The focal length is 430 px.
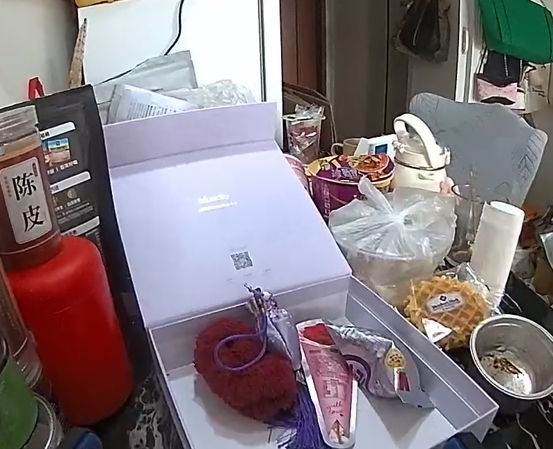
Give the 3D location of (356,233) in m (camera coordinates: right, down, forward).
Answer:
(0.088, 0.009, 0.467)

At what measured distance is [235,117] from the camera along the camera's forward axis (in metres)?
0.53

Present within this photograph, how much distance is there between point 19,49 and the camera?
2.300 feet

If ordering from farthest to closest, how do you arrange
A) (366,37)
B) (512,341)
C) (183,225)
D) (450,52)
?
(366,37) > (450,52) > (183,225) > (512,341)

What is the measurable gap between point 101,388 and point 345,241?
0.29 m

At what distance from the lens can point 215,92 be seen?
800 millimetres

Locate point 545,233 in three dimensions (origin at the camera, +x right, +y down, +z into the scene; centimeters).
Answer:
(131.7, -1.9, 181.0)

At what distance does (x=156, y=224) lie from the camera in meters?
0.44

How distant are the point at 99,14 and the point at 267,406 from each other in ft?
3.28

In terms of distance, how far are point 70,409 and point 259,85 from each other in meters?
0.95

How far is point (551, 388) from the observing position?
0.961ft

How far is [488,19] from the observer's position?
1.62 metres

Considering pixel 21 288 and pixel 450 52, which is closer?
pixel 21 288

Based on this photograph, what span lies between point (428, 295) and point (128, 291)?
0.33m

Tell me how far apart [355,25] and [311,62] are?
70.7cm

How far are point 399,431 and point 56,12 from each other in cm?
120.4

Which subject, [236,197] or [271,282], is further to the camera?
[236,197]

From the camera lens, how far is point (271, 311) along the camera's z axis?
1.253ft

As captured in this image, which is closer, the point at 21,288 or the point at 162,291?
the point at 21,288

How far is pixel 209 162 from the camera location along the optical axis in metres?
0.52

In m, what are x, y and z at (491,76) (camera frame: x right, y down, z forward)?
(1.020, -0.761, 1.805)

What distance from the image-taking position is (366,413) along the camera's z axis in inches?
13.34

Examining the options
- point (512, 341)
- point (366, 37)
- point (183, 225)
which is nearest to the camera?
point (512, 341)
